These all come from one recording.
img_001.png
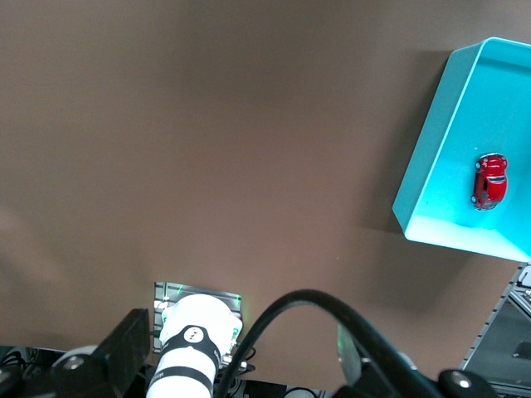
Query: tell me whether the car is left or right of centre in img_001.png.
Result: Right
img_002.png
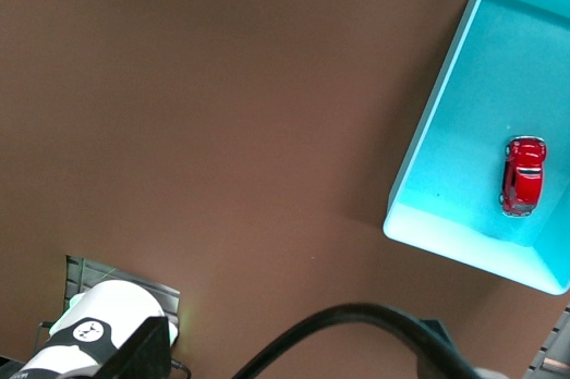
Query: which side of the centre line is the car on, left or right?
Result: Right
